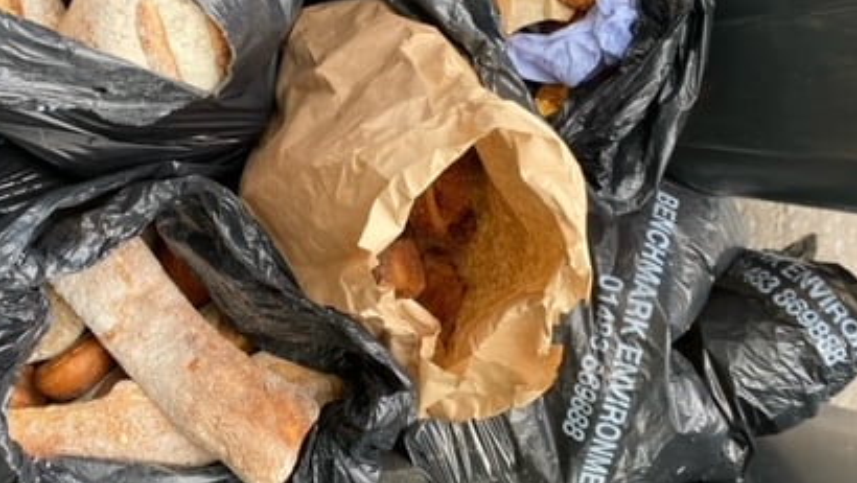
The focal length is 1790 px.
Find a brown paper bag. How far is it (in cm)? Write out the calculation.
Pixel: (373, 182)
Edge pixels: (302, 15), (544, 387)
Span in the image = √((544 − 302)² + (387 − 15)²) = 444 px
True span ≈ 42.3 cm
Distance = focal length × true span ÷ span in the image = 1790 × 42.3 ÷ 444 = 170.5 cm
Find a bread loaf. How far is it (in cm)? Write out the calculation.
Pixel: (141, 421)
Edge pixels: (15, 442), (341, 387)
Span in the image = √((341 − 15)² + (442 − 387)²) = 331 px
True span ≈ 33.2 cm
Distance = focal length × true span ÷ span in the image = 1790 × 33.2 ÷ 331 = 179.5 cm
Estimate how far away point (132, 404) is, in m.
1.80
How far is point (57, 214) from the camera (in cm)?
180.6
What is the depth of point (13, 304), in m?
1.77
